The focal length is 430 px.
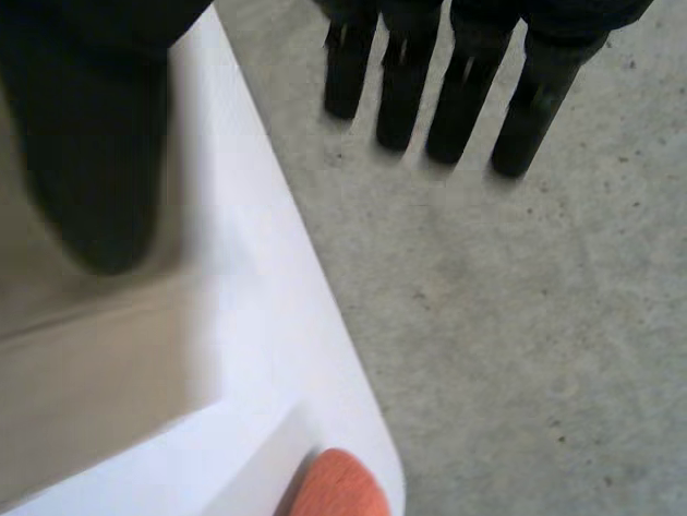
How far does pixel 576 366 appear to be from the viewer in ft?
1.699

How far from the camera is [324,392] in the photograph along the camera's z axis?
435 mm

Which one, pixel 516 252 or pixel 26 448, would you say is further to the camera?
pixel 516 252

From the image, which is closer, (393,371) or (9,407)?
(9,407)

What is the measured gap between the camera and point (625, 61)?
449 mm

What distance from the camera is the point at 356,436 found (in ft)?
1.548

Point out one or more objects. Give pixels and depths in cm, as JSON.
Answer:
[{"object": "orange cloth", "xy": [336, 493], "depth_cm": 29.7}]

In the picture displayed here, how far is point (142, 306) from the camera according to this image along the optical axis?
243 mm

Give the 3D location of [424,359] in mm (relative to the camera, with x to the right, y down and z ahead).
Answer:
(105, 132, 561)

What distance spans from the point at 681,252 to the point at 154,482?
0.543m

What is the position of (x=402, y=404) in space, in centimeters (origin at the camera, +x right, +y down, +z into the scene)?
(8.0, 19.6, 57.9)

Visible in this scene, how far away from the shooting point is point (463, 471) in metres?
0.576

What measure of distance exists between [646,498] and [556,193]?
0.389 metres

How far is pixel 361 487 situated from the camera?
0.308 meters

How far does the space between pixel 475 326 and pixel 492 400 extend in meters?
0.101

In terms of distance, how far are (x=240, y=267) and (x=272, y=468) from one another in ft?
0.516

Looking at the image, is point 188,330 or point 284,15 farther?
point 284,15

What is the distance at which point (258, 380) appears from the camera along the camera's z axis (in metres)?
0.329
